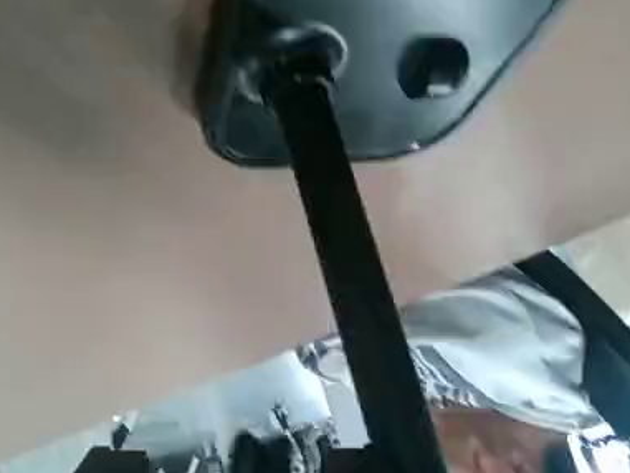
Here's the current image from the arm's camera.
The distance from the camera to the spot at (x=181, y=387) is 654 mm.
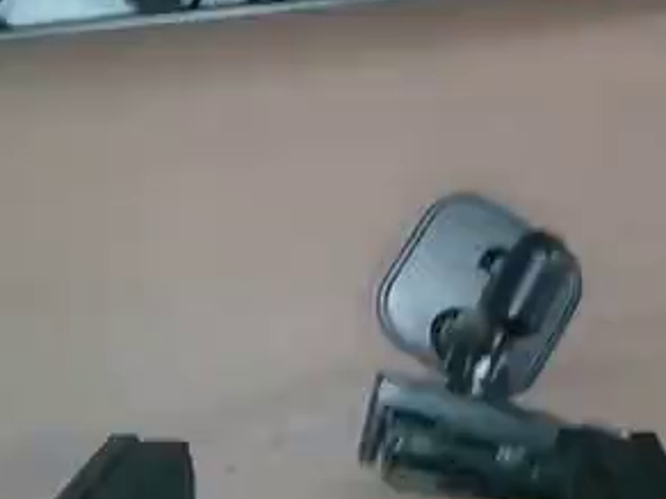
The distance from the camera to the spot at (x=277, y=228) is 645 mm.
